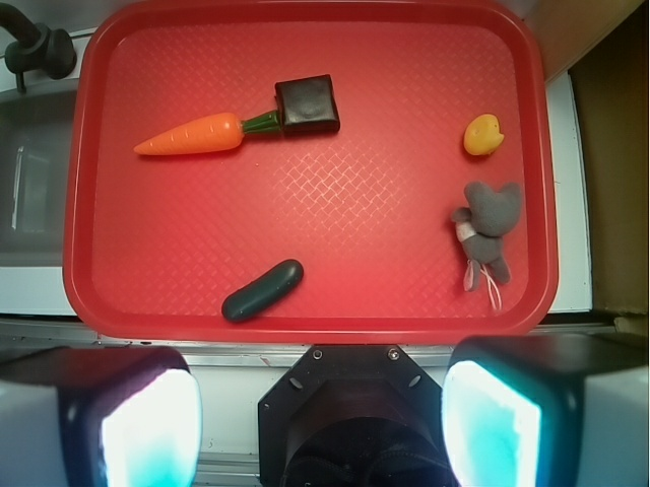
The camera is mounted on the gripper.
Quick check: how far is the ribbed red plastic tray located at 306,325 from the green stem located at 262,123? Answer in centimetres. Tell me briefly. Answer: 17.9cm or so.
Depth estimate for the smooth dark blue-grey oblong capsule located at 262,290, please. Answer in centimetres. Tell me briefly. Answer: The depth is 27.6cm.
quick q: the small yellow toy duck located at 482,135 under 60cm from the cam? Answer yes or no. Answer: Yes.
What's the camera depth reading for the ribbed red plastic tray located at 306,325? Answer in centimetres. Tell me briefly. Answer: Roughly 28.3cm.
